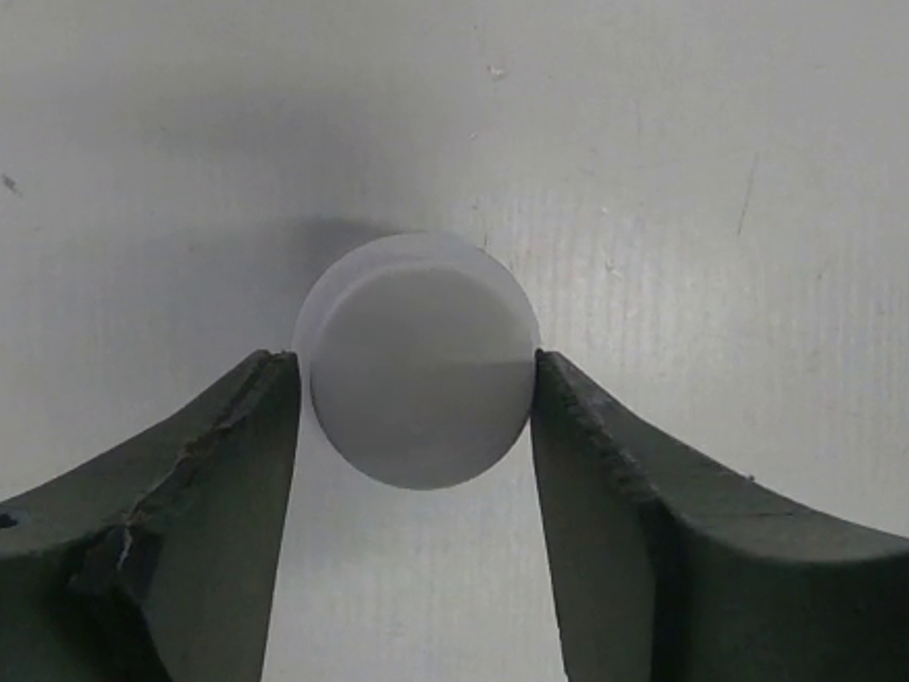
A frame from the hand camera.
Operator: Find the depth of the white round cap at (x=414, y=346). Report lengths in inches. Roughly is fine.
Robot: It's about 6 inches away.
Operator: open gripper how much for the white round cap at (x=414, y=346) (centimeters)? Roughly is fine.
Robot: 4 centimeters or so.
